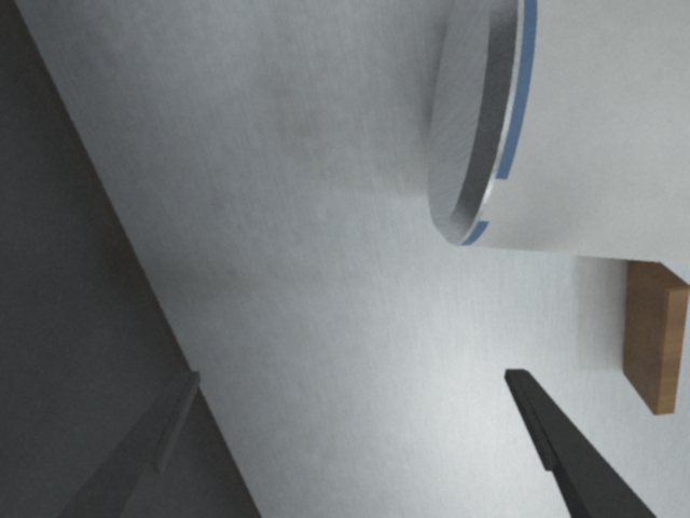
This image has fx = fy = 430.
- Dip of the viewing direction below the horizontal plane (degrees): 62
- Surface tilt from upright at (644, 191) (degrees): 78
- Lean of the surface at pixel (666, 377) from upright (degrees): 89
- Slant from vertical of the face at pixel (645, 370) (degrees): 0
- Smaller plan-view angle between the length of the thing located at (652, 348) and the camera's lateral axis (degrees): 76
